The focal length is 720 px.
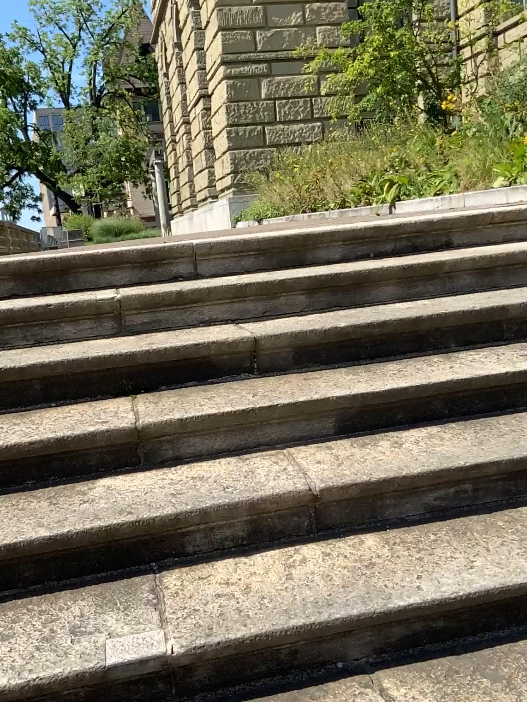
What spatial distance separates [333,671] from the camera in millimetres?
1494

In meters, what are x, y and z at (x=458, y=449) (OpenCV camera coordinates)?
(0.52, 0.26, 1.91)

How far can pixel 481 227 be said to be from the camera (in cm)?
303

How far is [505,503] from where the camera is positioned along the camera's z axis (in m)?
1.87

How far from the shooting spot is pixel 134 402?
206cm

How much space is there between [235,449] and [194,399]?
189mm

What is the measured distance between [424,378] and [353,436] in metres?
0.30

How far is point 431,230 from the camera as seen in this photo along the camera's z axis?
2.95 m

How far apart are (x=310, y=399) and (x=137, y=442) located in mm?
506

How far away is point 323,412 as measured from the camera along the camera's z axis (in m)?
2.09

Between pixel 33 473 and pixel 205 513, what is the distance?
0.54 m

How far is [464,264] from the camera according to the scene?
109 inches

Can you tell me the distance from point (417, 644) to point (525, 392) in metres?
0.94

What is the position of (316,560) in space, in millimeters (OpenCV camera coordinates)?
(122, 486, 1653)

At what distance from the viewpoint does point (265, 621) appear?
1433mm

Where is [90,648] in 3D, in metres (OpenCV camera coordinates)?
(-0.34, 0.59, 1.40)

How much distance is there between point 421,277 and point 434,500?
110 centimetres

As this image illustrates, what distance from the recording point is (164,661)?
140 centimetres
